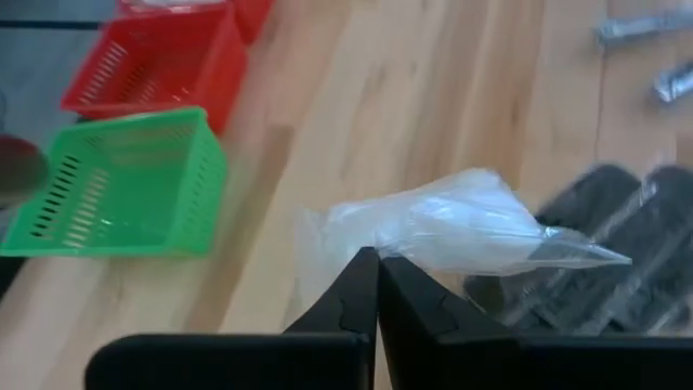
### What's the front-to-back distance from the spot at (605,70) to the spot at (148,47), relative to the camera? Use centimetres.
Around 12 cm deeper.

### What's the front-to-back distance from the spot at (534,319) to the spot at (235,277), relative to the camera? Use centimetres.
Around 7 cm deeper.

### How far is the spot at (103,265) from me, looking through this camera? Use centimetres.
It's roughly 30 cm from the lens.

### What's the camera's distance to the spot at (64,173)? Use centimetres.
Maybe 30 cm.

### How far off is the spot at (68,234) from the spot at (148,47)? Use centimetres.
approx 21 cm

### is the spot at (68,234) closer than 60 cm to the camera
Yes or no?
Yes

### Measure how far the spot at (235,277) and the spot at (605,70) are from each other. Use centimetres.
The distance is about 31 cm.

